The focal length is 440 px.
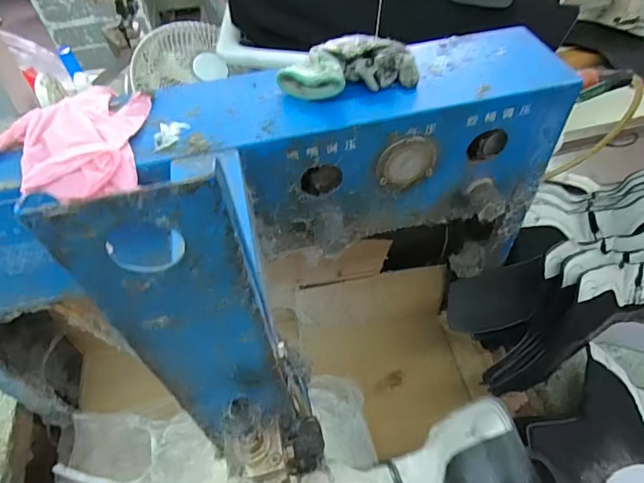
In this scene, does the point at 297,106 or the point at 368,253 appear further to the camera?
the point at 368,253

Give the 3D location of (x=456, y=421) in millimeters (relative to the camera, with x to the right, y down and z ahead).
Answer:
(132, 177, 431)

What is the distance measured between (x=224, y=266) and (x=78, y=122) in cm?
27.4

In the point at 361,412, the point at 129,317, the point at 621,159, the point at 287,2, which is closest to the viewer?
the point at 129,317

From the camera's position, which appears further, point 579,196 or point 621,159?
point 621,159

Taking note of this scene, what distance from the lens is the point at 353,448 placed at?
2.052ft

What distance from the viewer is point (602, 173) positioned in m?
0.851

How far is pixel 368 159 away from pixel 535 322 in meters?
0.314

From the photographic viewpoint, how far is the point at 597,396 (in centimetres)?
52.0

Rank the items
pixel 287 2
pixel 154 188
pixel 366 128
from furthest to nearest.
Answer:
pixel 287 2, pixel 366 128, pixel 154 188

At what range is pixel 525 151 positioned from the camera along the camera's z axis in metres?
0.439

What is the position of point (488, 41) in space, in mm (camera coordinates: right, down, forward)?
(167, -201, 443)

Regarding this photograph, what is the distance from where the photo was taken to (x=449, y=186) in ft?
1.491

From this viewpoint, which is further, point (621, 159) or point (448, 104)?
point (621, 159)

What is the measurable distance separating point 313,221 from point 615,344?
498 millimetres

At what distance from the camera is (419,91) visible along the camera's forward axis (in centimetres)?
39.9

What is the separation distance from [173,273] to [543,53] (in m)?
0.418

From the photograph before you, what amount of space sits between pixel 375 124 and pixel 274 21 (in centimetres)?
28.9

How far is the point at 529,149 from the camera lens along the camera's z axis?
1.434 ft

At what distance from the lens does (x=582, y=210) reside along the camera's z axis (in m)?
0.616

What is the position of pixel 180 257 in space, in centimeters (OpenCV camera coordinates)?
(-5.1, 0.6, 15.8)

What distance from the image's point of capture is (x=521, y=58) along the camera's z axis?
41.5cm

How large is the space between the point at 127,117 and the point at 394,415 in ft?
1.806
